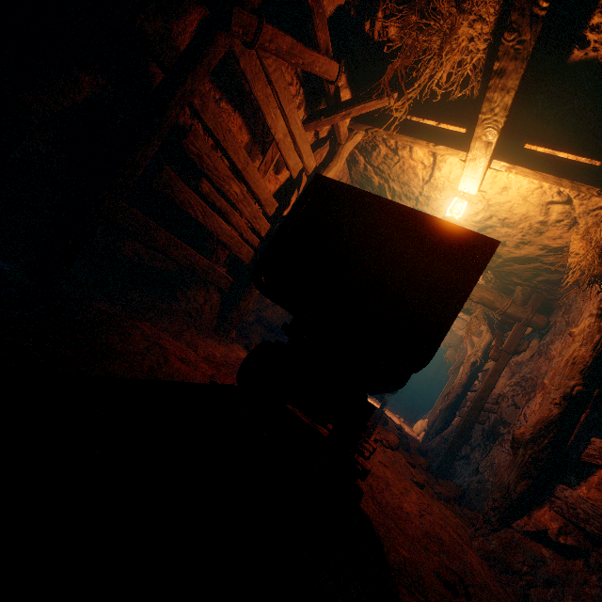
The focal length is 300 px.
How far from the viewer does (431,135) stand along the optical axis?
13.9 ft

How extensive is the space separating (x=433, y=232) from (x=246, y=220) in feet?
10.6

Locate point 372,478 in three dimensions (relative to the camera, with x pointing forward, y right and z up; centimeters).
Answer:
(327, 78, -193)

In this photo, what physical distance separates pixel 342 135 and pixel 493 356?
5539 mm

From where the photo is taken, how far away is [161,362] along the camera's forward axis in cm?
242

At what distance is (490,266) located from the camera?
21.8ft

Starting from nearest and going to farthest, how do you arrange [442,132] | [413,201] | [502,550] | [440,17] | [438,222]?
[438,222] → [502,550] → [440,17] → [442,132] → [413,201]

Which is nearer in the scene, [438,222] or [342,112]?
[438,222]

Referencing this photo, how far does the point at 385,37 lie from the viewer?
373 centimetres

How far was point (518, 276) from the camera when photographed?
6.57 meters

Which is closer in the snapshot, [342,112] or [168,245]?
[168,245]

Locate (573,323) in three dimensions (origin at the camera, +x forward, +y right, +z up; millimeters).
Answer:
(5605, 5071, -412)

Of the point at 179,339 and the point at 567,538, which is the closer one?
the point at 567,538

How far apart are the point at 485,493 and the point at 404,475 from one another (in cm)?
181

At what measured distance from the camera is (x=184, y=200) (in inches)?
130

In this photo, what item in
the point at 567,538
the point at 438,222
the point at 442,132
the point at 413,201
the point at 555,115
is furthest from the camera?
the point at 413,201

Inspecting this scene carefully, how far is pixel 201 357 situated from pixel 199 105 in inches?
110

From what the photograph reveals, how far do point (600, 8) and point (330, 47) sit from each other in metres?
2.53

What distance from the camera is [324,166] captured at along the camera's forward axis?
16.1ft

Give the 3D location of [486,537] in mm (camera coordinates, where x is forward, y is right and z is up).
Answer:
(3008, 1856, -2364)

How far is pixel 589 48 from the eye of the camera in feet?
9.15

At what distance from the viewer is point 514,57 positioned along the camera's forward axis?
2.73 metres

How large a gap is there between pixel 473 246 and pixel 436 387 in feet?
70.0
